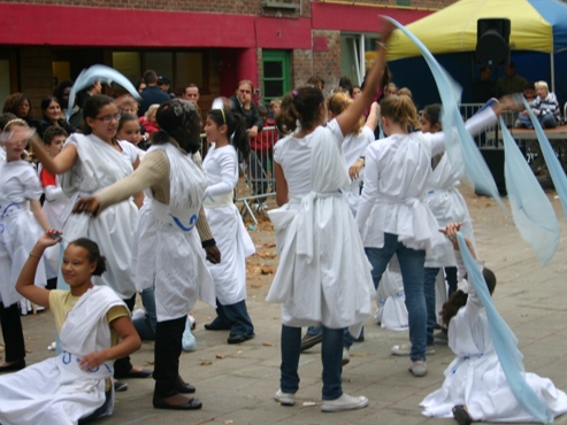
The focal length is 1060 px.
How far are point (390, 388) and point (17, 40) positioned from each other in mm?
13430

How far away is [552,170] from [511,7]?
1541cm

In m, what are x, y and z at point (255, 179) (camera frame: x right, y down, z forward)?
(-0.40, -0.48, 15.35)

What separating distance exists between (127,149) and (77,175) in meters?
0.70

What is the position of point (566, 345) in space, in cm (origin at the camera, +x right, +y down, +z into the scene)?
(201, 94, 755)

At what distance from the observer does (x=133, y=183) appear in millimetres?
5795

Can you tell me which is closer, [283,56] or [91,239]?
[91,239]

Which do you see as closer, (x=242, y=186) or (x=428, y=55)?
(x=428, y=55)

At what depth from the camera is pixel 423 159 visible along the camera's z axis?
23.2 ft

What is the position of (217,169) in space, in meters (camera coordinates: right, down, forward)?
(-0.51, -0.34, 8.27)

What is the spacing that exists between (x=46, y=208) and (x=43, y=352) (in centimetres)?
177

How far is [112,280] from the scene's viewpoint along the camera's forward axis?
6.72 m

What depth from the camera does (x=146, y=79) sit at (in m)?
14.7

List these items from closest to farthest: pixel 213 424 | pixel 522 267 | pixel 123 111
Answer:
pixel 213 424, pixel 123 111, pixel 522 267

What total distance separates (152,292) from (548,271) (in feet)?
15.3

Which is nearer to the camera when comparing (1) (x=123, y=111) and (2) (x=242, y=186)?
(1) (x=123, y=111)

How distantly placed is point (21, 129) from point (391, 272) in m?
3.24

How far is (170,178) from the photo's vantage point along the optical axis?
20.0 feet

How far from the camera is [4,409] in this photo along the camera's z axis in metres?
5.80

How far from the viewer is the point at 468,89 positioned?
986 inches

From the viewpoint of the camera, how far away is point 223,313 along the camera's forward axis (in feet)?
28.0

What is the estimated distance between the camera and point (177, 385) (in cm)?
629

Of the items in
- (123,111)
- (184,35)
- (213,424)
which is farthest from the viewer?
(184,35)
